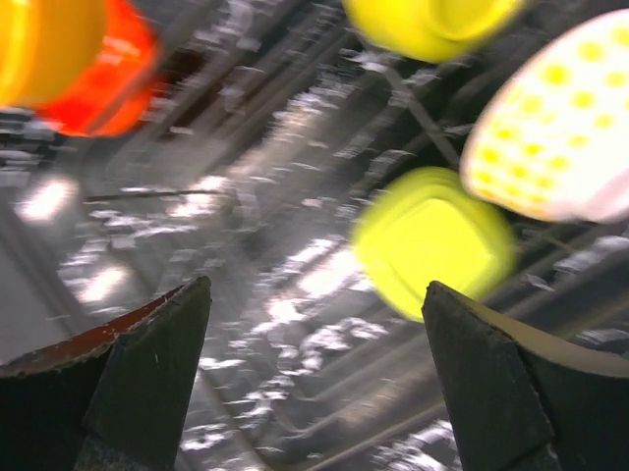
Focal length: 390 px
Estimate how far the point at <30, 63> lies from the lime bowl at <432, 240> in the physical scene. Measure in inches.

9.4

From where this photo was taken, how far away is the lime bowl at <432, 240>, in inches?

9.6

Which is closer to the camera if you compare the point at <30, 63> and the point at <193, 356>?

point at <193, 356>

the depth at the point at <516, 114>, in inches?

7.3

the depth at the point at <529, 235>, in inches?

11.4

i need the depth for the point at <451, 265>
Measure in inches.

9.5

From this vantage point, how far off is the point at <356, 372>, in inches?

13.4

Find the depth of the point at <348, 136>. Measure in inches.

12.5

